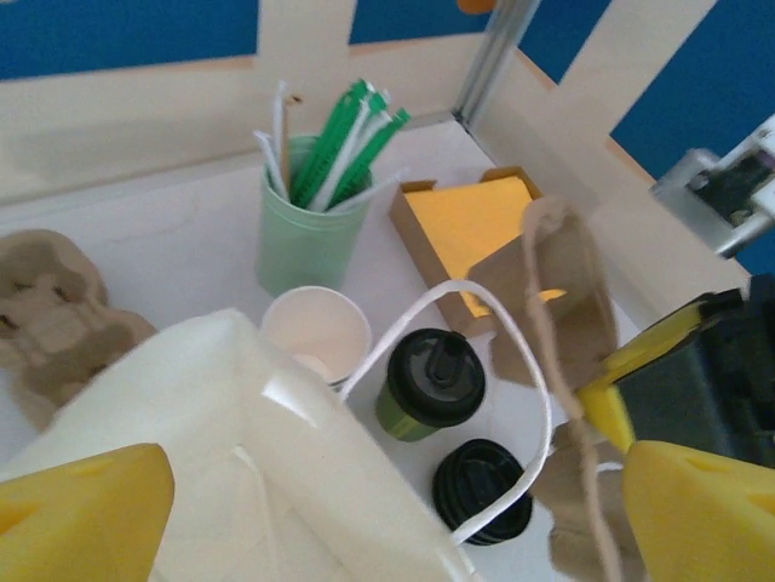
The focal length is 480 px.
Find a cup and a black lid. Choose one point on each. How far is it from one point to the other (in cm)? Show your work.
Cup: pixel (316, 324), depth ≈ 40.3 cm
Black lid: pixel (434, 366), depth ≈ 40.1 cm
Difference across the image ≈ 10.5 cm
Depth difference = 40.3 - 40.1 = 0.2 cm
Total distance = √(difference across the image² + depth difference²) = √(10.5² + 0.2²) = 10.5 cm
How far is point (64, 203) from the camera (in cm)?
54.3
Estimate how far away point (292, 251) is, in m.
0.462
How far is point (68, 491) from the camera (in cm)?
7.2
